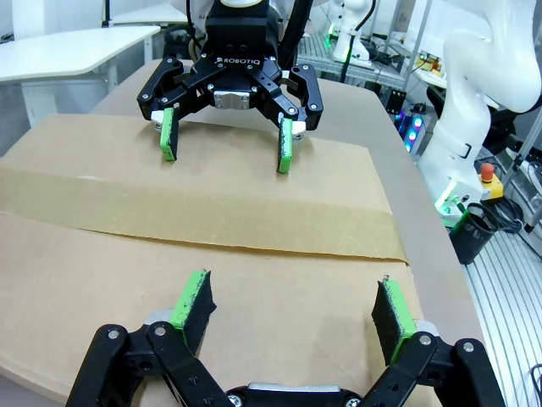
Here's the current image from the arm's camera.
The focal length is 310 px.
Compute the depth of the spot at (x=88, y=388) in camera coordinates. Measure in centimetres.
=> Looks like 6.4 centimetres.
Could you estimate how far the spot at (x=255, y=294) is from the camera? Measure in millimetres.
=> I'd say 150 millimetres.
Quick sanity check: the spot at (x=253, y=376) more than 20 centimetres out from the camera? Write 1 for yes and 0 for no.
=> 0
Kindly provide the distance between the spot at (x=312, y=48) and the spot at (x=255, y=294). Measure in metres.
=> Best guess: 1.735 metres.
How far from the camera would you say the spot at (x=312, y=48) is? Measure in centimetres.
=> Estimated at 158.2 centimetres.
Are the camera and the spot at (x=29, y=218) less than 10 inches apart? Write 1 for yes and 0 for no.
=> 1
